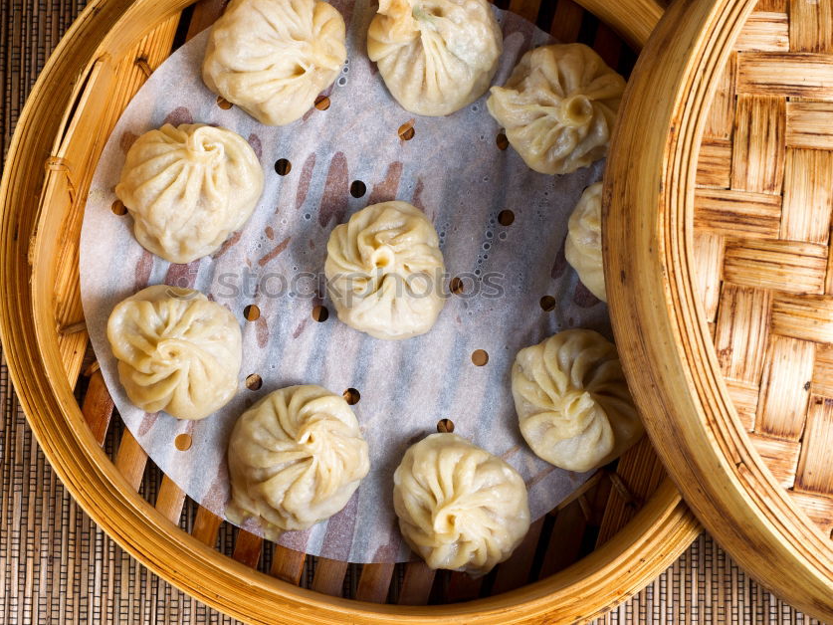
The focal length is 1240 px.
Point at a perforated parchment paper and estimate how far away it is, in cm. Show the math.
Position in the image: (291, 277)
Opposite edges: (107, 141), (585, 476)
Size in the image = sqrt((585 - 107)**2 + (476 - 141)**2) = 584 px
Real size ~ 20.6 cm
Depth = focal length * real size / size in the image = 1240 * 20.6 / 584 = 43.7 cm
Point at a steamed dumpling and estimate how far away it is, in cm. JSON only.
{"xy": [434, 41], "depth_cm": 42.5}
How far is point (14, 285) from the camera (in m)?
0.41
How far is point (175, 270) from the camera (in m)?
0.43
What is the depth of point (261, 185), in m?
0.43
